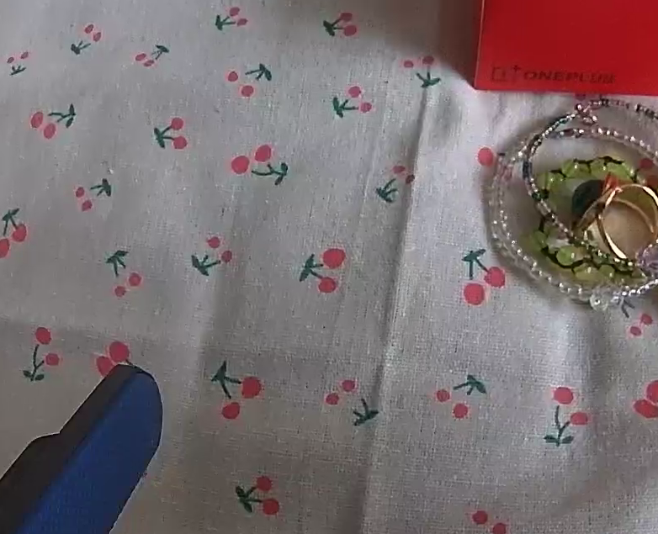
<question>Measure how far the spot at pixel [188, 315] and the spot at pixel [292, 338] are from each other. Give it in metres. Digits only.</question>
<answer>0.033</answer>
<question>How far does the spot at pixel [6, 222] lie from the point of view of this shot? Give it in metres. Digits only.</question>
<answer>0.197</answer>
<question>From the camera, how far is the spot at pixel [220, 377]? Give it in metres. Digits only.</question>
<answer>0.173</answer>
<question>Guess how far the spot at pixel [438, 504] is from the lens. Give it in metres. Digits only.</question>
<answer>0.152</answer>
<question>How much distance separates the camera from the spot at pixel [163, 252]? Give it in metres. Digits only.</question>
<answer>0.187</answer>
<question>does the camera sit more than 0.07 meters from the spot at pixel [551, 37]
(yes/no)</question>
<answer>yes</answer>
